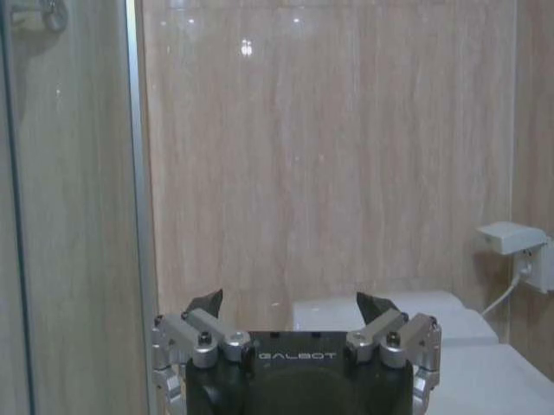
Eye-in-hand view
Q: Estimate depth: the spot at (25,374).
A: 42.1 cm
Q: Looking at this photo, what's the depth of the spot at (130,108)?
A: 73.9 cm
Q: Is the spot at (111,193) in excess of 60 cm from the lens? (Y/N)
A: Y
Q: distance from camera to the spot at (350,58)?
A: 78.8 cm
